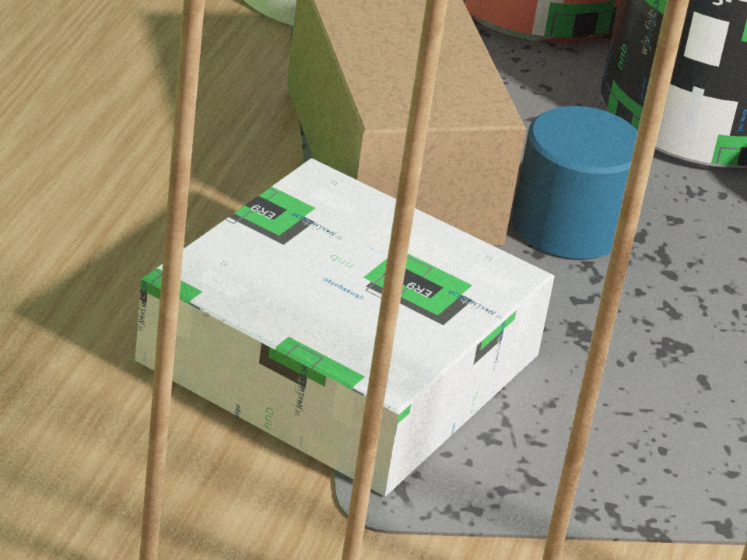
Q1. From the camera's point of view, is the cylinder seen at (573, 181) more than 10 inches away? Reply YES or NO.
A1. YES.

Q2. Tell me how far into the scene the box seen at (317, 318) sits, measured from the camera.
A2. 24.5 inches.

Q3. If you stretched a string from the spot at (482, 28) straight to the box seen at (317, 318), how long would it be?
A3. 8.9 inches.

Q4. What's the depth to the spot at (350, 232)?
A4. 25.8 inches.

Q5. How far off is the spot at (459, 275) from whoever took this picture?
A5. 25.4 inches.

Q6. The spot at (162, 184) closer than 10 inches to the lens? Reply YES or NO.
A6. NO.

